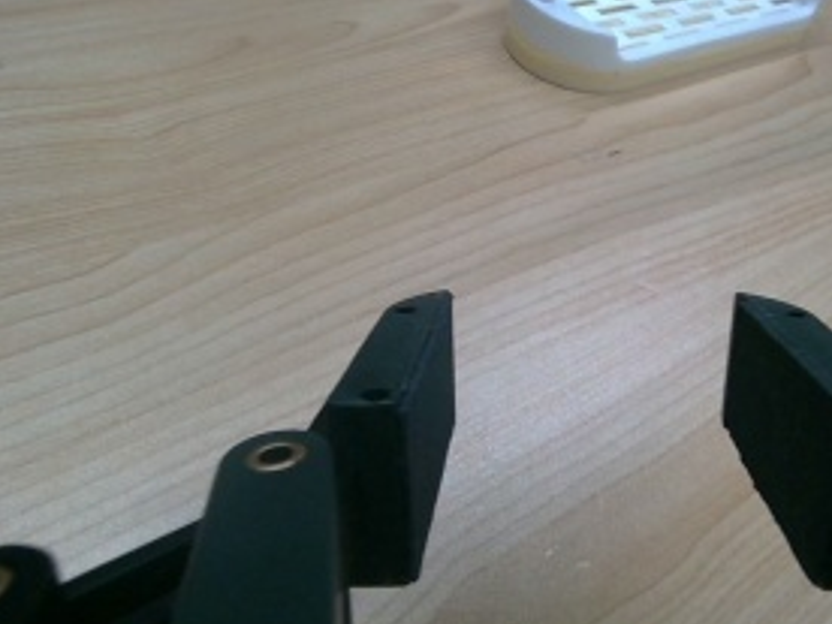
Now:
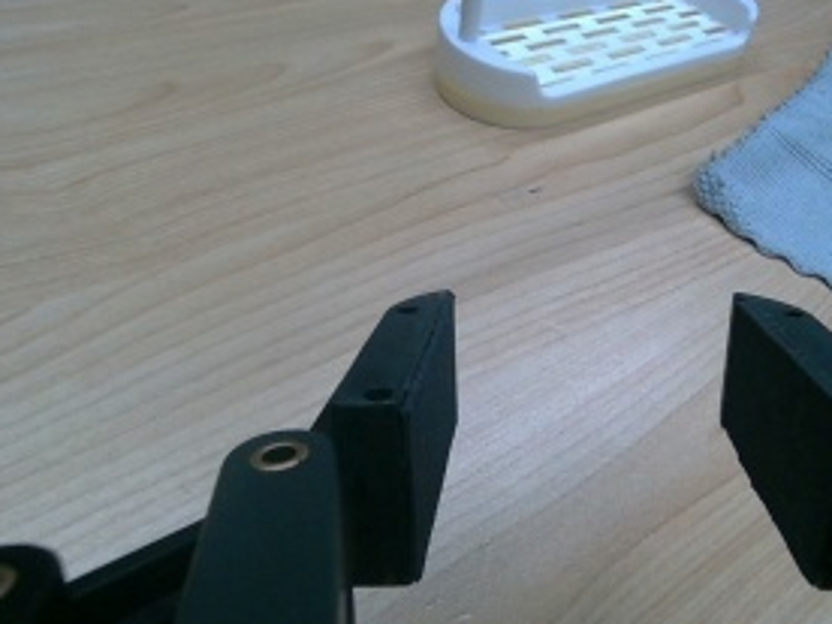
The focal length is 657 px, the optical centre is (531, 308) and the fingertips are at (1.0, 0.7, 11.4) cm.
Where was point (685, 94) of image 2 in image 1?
[753, 65]
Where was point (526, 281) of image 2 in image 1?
[614, 241]
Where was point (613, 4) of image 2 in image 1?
out of view
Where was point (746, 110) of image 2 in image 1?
[816, 79]
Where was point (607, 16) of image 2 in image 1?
out of view
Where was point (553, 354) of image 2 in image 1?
[647, 311]
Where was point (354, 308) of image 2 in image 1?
[446, 262]
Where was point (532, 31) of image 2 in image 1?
out of view
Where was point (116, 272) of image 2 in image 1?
[209, 220]
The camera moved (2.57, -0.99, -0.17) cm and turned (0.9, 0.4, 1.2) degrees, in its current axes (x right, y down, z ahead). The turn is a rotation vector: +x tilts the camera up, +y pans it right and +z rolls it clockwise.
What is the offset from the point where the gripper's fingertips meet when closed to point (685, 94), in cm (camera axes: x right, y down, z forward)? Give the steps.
In image 1: (753, 65)
Lens distortion: small
Corrected for the turn = (753, 65) rotated by (-0.9, -0.4, -1.2) degrees = (742, 73)
Disparity in x = 742 - 685 = 57 px
Pixels from centre = 742 - 531 = 211 px
Depth = (focal length * move right - pixels from centre * move ahead) / disparity = (657 * 2.57 - 211 * (-0.17)) / 57 = (1688.49 - (-35.87)) / 57 = 1724.36 / 57 = 30.3 cm
Right of the camera = (x - centre x) * depth / focal length = (685 - 531) * 30.3 / 657 = 7.1 cm
Down from the camera = (y - centre y) * depth / focal length = (94 - 308) * 30.3 / 657 = -9.9 cm
Offset = (right, down, depth) - fingertips = (7.1, -9.9, 30.3) - (1.0, 0.7, 11.4) = (6.1, -10.6, 18.9) cm
Between the fingers? no
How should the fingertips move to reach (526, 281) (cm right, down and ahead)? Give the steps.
In image 1: (614, 241)
Lens distortion: small
Corrected for the turn = (614, 241) rotated by (-0.9, -0.4, -1.2) degrees = (608, 250)
Disparity in x = 608 - 526 = 82 px
Pixels from centre = 608 - 531 = 77 px
Depth = (focal length * move right - pixels from centre * move ahead) / disparity = (657 * 2.57 - 77 * (-0.17)) / 82 = (1688.49 - (-13.09)) / 82 = 1701.58 / 82 = 20.8 cm
Right of the camera = (x - centre x) * depth / focal length = (526 - 531) * 20.8 / 657 = -0.2 cm
Down from the camera = (y - centre y) * depth / focal length = (281 - 308) * 20.8 / 657 = -0.9 cm
Offset = (right, down, depth) - fingertips = (-0.2, -0.9, 20.8) - (1.0, 0.7, 11.4) = (-1.2, -1.6, 9.4) cm
Between the fingers? no
